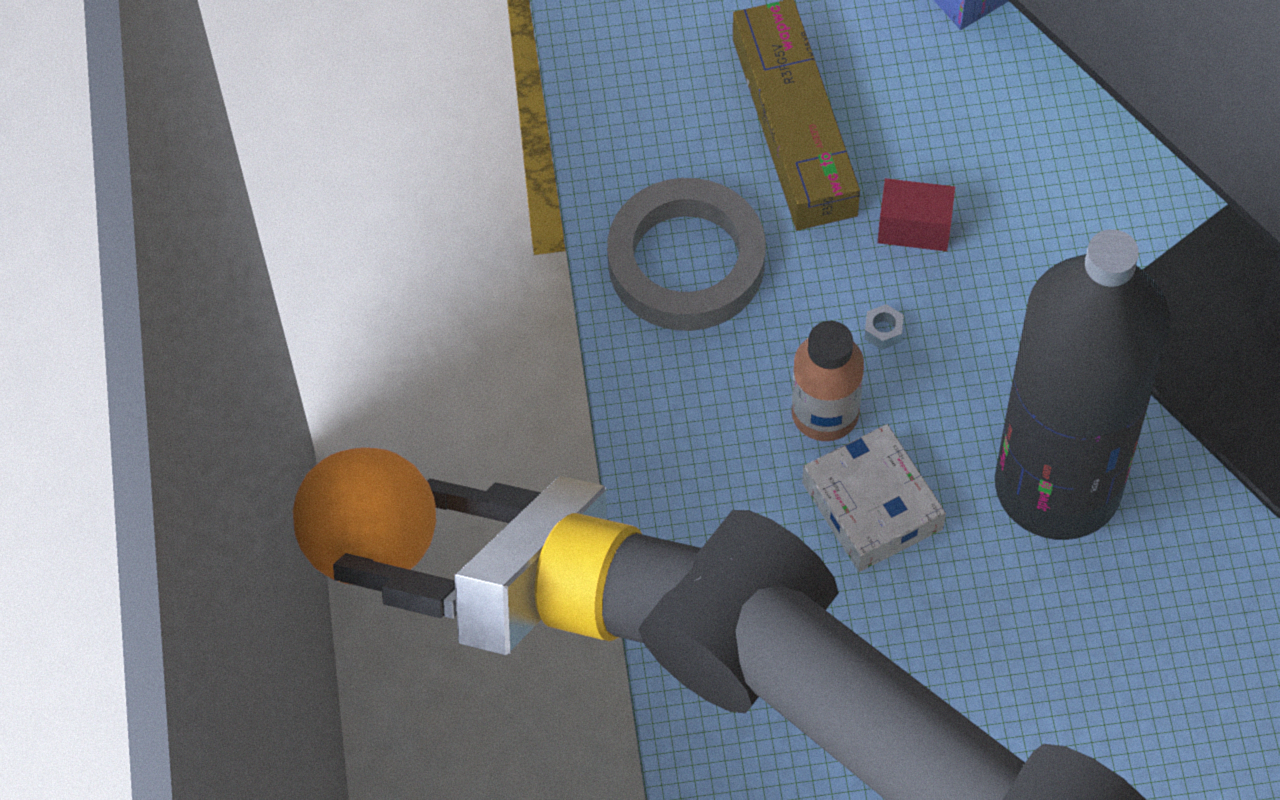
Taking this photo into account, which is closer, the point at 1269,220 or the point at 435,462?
the point at 1269,220

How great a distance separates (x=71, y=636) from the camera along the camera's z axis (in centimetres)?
284.4

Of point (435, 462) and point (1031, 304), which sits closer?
point (1031, 304)

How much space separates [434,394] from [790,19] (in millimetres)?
878

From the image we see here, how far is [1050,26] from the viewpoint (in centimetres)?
205.0

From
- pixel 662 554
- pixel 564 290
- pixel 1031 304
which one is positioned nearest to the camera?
pixel 662 554

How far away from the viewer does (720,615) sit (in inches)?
63.78

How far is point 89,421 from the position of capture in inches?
116.16

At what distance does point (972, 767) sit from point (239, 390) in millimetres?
848

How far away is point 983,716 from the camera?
6.459 ft

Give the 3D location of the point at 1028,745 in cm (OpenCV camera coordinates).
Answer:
(25.4, 22.6, 195.9)

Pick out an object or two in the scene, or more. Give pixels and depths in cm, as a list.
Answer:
- box [795,115]: 214.4 cm

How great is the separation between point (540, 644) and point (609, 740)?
0.117m

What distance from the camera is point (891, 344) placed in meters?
2.096

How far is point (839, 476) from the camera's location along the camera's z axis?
79.57 inches

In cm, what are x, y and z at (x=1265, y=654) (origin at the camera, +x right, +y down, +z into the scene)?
(41.5, 16.9, 198.5)

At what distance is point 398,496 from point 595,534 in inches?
4.92

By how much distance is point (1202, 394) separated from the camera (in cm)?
206.5
